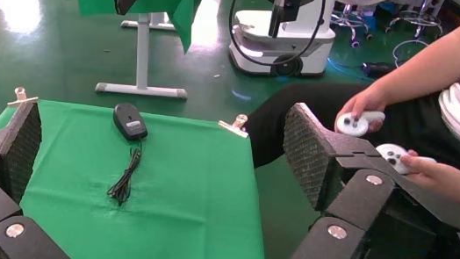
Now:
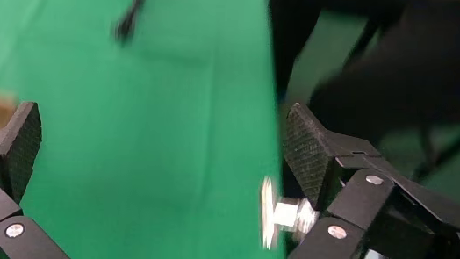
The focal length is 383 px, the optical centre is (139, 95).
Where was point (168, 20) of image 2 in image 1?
[163, 177]
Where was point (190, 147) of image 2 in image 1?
out of view
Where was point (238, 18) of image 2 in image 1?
[228, 175]
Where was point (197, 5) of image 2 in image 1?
[189, 161]
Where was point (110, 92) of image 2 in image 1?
[107, 255]
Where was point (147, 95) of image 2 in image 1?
[142, 258]
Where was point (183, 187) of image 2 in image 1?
out of view
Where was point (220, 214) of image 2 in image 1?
out of view
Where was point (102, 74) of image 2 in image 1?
[100, 234]
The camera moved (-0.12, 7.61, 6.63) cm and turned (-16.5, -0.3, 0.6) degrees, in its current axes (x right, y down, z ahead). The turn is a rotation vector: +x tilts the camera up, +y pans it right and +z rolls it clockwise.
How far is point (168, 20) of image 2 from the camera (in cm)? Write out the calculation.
Same point in image 1: (163, 177)
Lens distortion: small
Without the rotation = (163, 177) rotated by (16.5, 0.3, -0.6) degrees = (165, 65)
Shift in y = 65 - 20 = 45 px
Pixels from centre = 65 - 95 = -30 px
Depth = (focal length · move down - pixels from centre · move ahead) / shift = (383 · 7.61 - (-30) · 6.63) / 45 = (2914.63 - (-198.9)) / 45 = 3113.53 / 45 = 69.2 cm
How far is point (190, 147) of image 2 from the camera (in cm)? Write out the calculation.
Same point in image 1: out of view, so can't triangulate
Estimated depth ≈ 52.8 cm
